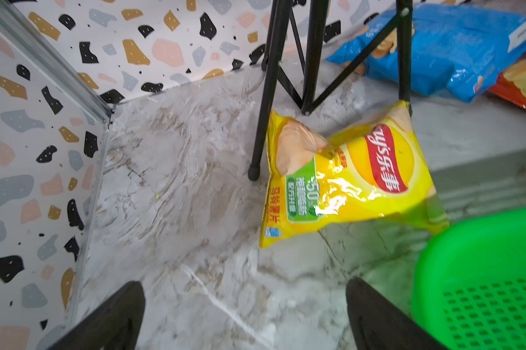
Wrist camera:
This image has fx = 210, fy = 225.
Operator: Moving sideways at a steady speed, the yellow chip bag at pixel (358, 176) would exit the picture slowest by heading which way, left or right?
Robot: left
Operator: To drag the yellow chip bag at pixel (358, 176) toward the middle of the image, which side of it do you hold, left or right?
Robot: left
